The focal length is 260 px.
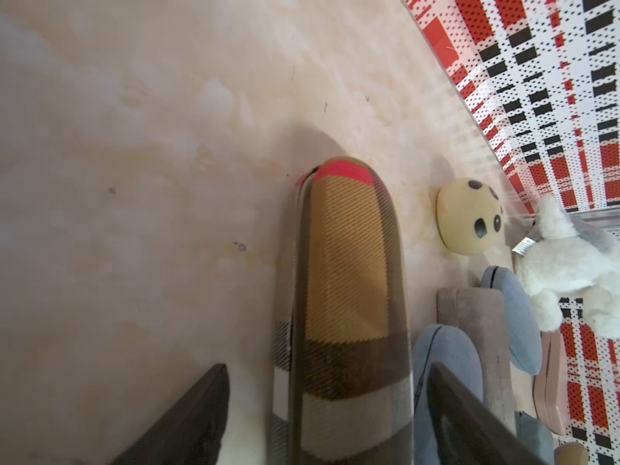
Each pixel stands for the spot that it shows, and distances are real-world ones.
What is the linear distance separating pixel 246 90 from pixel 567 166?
0.64m

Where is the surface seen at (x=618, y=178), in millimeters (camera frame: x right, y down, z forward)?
(596, -98, 466)

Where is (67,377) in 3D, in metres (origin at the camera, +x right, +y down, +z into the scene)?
(-0.065, 0.037, 0.075)

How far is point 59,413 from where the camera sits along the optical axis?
0.07m

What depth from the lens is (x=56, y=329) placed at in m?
0.07

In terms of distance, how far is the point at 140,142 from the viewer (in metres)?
0.09

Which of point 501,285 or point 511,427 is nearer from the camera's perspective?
point 511,427

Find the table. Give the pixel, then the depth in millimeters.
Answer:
(112, 202), 86 millimeters

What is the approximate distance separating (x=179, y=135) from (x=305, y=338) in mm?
84

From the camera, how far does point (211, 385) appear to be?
8.6cm

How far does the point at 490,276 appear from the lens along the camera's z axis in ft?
0.87

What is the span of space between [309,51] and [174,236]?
0.410 feet

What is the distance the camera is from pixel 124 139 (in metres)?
0.09

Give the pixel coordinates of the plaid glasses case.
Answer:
(349, 262)

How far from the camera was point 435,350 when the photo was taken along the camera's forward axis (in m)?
0.15

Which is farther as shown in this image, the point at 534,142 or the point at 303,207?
the point at 534,142

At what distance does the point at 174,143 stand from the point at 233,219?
1.32 inches

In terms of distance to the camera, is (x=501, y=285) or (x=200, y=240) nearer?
(x=200, y=240)

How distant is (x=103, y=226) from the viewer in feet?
0.28
